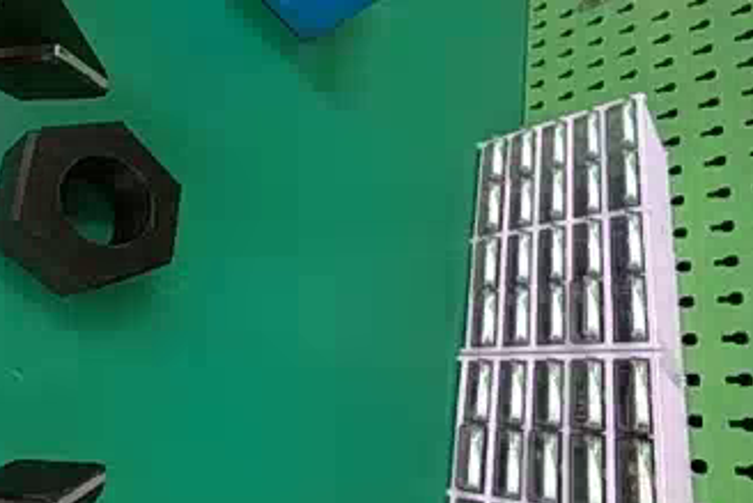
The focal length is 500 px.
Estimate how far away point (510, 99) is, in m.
0.874
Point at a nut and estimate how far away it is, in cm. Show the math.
Position in the image: (30, 230)
Endpoints: (76, 124), (90, 289)
Apparent size = √((90 − 76)² + (289 − 124)²) = 166 px
Real size ≈ 8.6 cm
Depth = focal length × real size / apparent size = 500 × 8.6 / 166 = 25.9 cm
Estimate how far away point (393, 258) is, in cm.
56.0
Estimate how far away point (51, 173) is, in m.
0.244
